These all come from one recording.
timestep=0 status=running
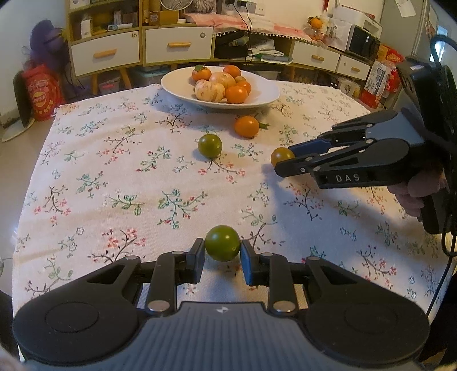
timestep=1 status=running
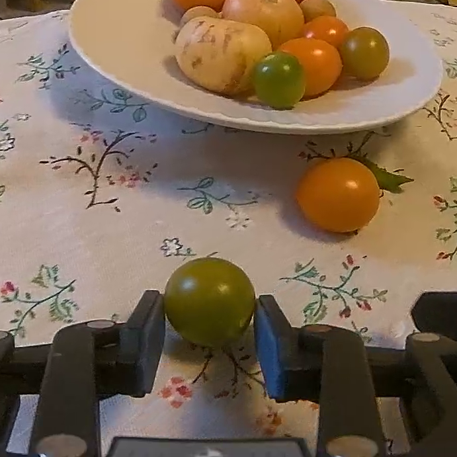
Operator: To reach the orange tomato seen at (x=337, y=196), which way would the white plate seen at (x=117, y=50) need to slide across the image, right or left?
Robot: right
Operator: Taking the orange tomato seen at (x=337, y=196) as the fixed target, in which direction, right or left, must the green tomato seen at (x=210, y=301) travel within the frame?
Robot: right
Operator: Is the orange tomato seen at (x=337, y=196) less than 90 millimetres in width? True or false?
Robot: true
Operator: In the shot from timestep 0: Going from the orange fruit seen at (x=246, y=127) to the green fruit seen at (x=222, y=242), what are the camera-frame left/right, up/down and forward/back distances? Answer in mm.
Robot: 34 left, 128 down and 141 back
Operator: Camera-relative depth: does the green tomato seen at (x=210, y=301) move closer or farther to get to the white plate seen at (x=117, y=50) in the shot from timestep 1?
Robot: farther
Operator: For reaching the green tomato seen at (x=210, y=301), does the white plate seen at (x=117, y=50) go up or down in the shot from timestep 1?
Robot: down
